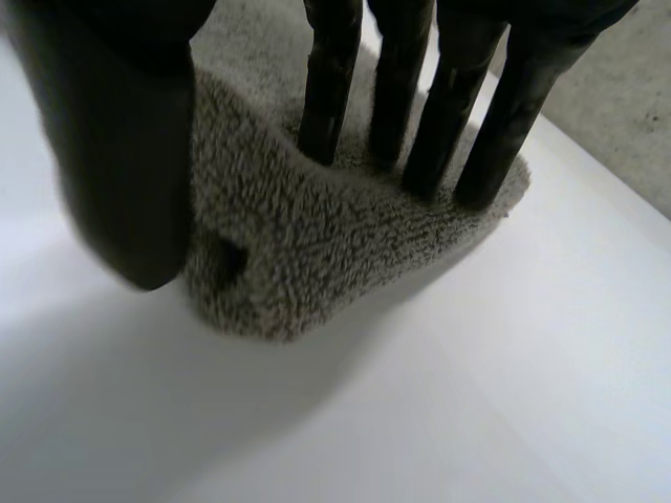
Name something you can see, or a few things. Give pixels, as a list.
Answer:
- towel [303, 262]

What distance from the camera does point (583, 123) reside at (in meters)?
0.567

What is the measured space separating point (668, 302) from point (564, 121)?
28.5cm

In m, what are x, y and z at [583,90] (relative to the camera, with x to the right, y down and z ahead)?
(0.342, -0.214, 0.556)

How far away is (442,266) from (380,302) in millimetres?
73

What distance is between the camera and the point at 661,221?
1.710 ft

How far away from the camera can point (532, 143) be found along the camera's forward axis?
20.35 inches

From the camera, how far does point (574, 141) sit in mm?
572

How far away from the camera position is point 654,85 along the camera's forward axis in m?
0.510

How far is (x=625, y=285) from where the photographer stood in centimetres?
41.2

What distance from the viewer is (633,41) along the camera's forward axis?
510mm

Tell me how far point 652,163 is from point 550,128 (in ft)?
0.434

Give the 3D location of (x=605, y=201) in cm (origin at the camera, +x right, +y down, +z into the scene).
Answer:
(33.2, -5.6, 49.7)

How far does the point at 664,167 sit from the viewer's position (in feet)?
1.724

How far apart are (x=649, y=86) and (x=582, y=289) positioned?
1.040ft
